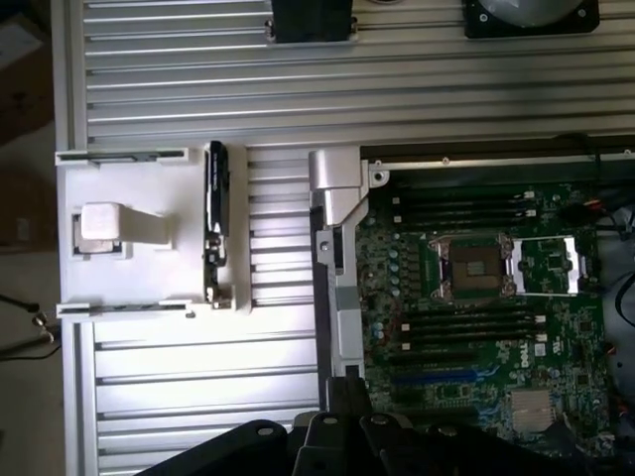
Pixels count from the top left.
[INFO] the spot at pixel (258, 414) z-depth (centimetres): 44.2
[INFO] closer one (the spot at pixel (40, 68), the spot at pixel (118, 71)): spot at pixel (118, 71)
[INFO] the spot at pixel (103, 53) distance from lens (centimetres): 46.0
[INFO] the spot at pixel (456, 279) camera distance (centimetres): 43.7
